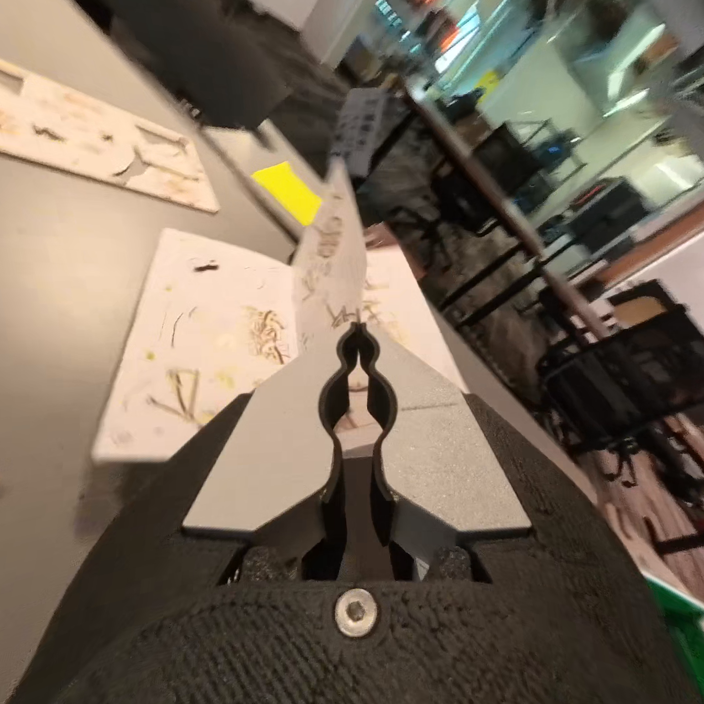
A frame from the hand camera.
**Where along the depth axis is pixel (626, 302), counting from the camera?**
Approx. 2.11 metres.

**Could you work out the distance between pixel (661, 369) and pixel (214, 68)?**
Approx. 1.95 metres.

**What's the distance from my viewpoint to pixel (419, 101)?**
Approx. 1.94 metres.

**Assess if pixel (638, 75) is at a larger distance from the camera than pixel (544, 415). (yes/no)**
Yes.

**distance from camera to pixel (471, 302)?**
Approx. 3.00 metres.

